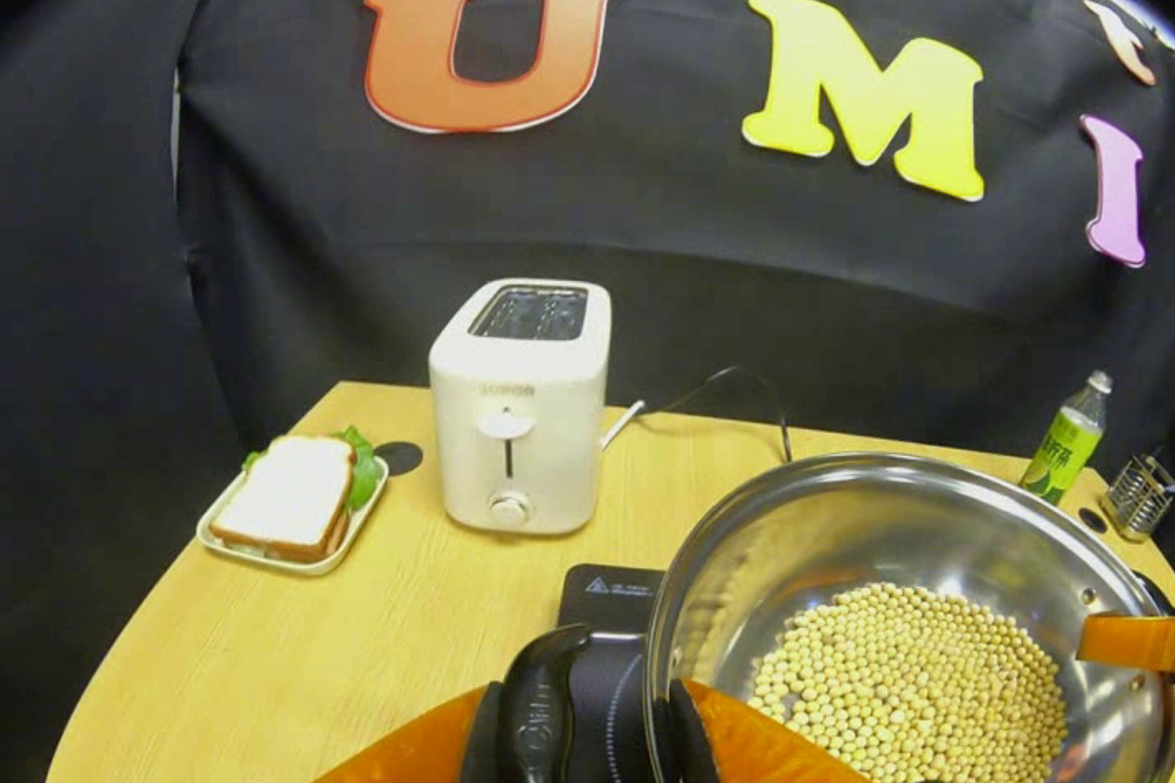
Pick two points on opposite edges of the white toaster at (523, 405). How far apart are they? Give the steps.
True span ≈ 10.4 cm
Edges: (433, 397), (603, 412)
Span in the image = sqrt((603 - 433)^2 + (412 - 397)^2) = 171 px
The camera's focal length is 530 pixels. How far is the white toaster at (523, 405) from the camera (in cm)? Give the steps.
Depth = focal length * true span / span in the image = 530 * 10.4 / 171 = 32.2 cm
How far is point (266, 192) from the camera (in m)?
0.425
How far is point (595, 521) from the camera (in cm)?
40.2
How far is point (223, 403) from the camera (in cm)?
54.1
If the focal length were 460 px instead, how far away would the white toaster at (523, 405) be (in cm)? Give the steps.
Depth = focal length * true span / span in the image = 460 * 10.4 / 171 = 28.0 cm
